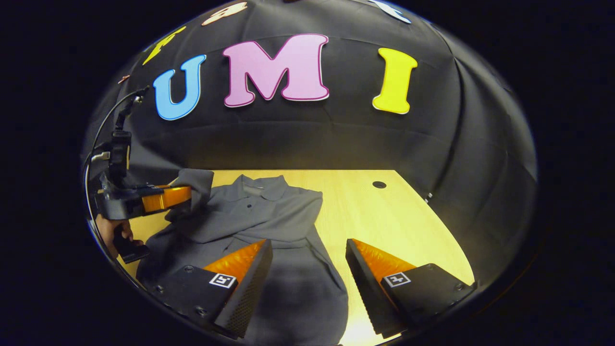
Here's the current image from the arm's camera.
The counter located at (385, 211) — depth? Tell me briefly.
410 millimeters from the camera.
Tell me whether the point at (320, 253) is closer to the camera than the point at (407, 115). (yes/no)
yes
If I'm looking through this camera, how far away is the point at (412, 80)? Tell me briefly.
354 millimeters, roughly.
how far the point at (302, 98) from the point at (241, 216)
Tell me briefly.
Close to 450 millimeters.
